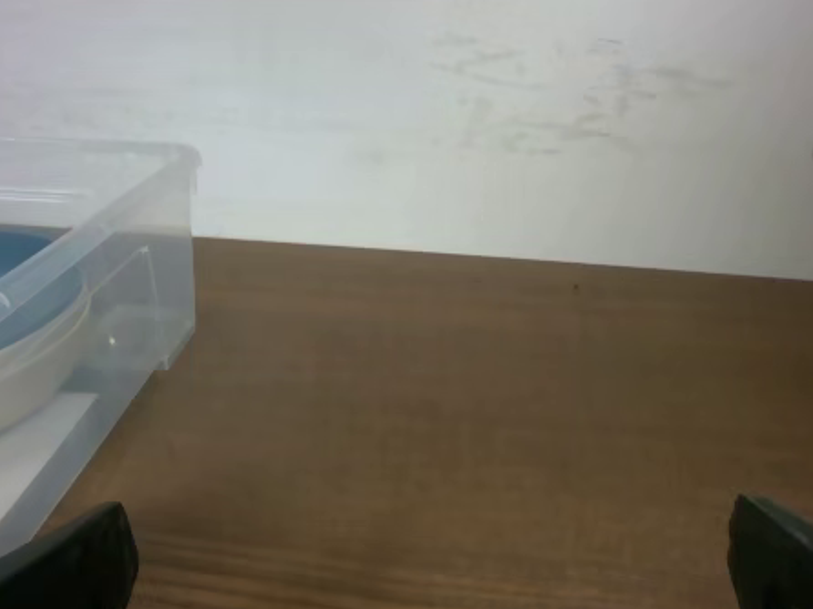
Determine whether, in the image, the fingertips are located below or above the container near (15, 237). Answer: The fingertips appear below the container near (15, 237) in the image.
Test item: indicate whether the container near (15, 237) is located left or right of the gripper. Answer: I'm going with left.
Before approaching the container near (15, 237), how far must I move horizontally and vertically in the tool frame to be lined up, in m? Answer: It's 0.286 metres to the left and 0.050 metres down.
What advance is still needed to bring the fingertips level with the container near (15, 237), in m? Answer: The container near (15, 237) is 0.325 metres ahead.
